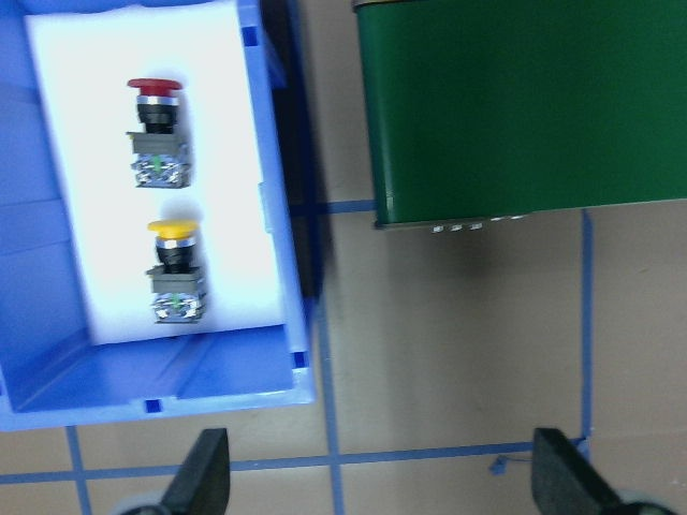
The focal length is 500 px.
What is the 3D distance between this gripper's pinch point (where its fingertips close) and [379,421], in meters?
0.32

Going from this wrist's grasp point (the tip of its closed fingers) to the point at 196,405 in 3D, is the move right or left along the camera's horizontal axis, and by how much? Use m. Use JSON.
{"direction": "left", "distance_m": 0.106}

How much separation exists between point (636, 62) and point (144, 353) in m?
0.42

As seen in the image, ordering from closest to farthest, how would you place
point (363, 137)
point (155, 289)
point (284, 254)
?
1. point (284, 254)
2. point (155, 289)
3. point (363, 137)

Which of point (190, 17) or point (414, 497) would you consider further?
point (414, 497)

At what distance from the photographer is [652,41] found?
34.9cm

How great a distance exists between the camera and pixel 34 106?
1.217 ft

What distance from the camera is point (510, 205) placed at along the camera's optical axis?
0.36 meters

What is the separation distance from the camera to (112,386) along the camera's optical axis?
0.34 metres

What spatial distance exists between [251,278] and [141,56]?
7.40 inches

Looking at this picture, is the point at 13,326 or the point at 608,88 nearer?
the point at 13,326

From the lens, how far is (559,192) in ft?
1.19

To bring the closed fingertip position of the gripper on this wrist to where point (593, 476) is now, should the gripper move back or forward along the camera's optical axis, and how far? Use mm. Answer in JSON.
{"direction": "back", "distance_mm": 44}

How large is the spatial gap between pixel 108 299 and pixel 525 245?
35.6 cm

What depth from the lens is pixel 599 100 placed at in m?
0.35

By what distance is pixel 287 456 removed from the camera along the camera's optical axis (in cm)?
47.0

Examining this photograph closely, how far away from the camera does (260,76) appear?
0.892 feet

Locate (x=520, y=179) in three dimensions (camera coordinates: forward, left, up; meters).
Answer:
(0.362, -0.126, 0.058)

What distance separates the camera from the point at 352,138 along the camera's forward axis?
41.7 centimetres

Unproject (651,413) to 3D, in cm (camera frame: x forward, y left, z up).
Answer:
(47.2, -29.0, -14.7)

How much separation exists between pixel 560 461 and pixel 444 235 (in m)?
0.32

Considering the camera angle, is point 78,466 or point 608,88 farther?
point 78,466

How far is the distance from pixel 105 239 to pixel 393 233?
236mm

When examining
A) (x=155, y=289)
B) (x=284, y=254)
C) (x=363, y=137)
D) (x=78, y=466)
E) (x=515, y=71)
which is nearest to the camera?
(x=284, y=254)

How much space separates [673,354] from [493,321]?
0.574 feet

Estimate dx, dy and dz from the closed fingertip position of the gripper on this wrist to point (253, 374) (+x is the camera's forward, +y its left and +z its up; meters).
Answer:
(0.172, 0.074, -0.020)

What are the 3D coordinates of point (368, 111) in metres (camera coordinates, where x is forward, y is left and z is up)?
(0.354, -0.016, 0.106)
